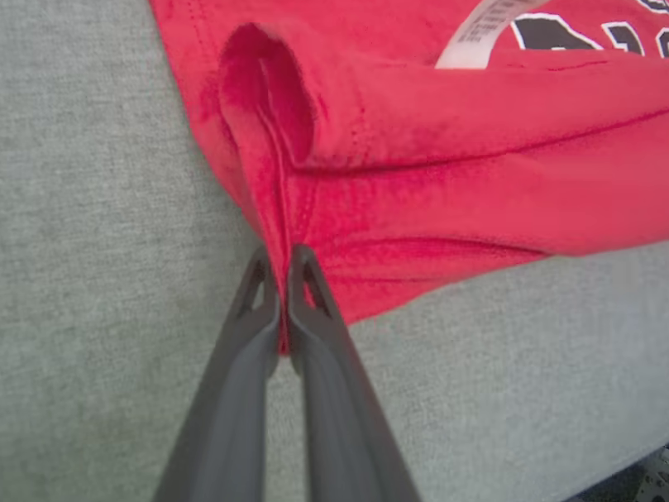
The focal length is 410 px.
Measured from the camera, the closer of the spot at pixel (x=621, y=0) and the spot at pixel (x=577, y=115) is the spot at pixel (x=577, y=115).
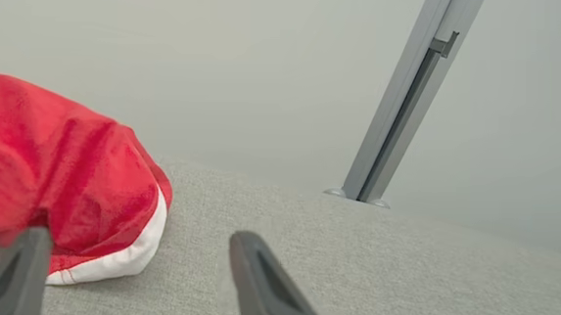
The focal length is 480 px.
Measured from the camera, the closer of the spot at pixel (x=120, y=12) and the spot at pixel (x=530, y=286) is the spot at pixel (x=530, y=286).
